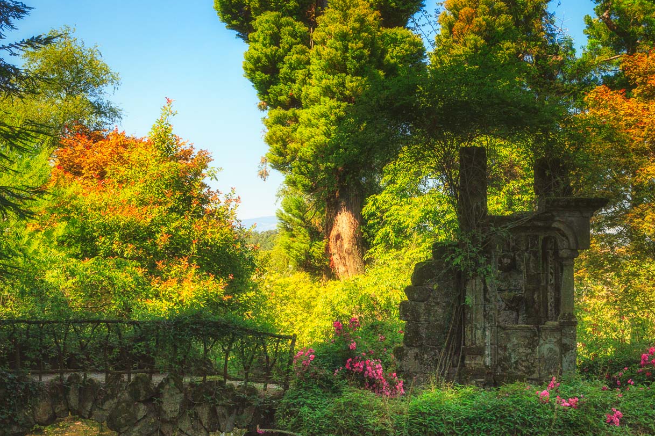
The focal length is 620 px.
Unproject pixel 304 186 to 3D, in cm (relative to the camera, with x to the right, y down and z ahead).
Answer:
(-64, -86, 1698)

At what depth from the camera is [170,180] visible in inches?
591

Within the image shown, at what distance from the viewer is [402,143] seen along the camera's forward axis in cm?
914

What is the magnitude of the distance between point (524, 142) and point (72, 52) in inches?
771

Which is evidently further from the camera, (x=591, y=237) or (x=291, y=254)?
(x=291, y=254)

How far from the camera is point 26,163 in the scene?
48.6 ft

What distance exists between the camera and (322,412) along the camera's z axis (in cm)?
724

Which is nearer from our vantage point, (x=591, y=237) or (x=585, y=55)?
(x=591, y=237)

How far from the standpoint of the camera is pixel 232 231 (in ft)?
50.6

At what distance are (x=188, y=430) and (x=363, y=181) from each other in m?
9.22

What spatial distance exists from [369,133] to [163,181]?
7403 mm

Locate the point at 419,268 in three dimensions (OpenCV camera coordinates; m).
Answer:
(1.34, 0.74, 9.06)

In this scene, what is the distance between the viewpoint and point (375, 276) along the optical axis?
1479cm

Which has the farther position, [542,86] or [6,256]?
[542,86]

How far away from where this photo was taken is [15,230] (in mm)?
13860

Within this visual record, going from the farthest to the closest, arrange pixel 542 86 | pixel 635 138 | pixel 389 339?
1. pixel 542 86
2. pixel 635 138
3. pixel 389 339

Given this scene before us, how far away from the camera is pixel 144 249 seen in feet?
46.8

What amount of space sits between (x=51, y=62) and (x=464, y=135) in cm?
1903

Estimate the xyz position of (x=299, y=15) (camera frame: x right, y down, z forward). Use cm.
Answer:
(-82, -602, 1844)

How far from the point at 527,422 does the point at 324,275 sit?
38.2 ft

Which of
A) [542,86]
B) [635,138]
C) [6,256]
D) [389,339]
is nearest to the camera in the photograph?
[6,256]

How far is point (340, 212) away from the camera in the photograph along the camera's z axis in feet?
55.0

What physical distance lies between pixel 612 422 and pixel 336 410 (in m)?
2.98
